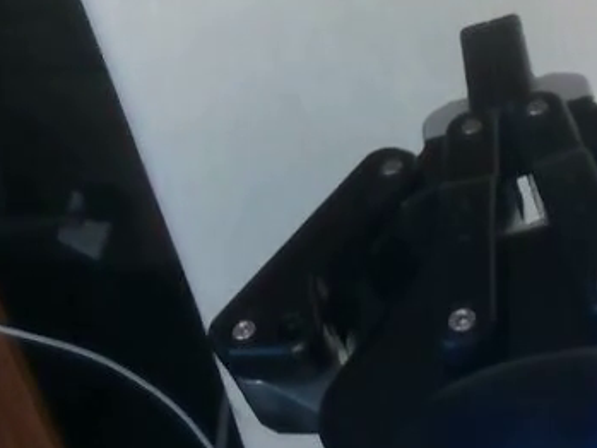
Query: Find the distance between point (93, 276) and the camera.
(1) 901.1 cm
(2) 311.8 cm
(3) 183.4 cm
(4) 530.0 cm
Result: (3)
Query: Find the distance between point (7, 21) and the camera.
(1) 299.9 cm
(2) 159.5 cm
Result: (2)
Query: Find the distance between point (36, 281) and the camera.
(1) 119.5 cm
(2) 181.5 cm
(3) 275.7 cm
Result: (2)
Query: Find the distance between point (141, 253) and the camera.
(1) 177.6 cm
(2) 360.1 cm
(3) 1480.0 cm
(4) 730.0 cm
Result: (1)
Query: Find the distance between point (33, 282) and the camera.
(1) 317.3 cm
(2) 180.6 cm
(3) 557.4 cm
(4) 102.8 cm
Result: (2)
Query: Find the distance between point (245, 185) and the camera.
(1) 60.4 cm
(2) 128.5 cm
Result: (1)
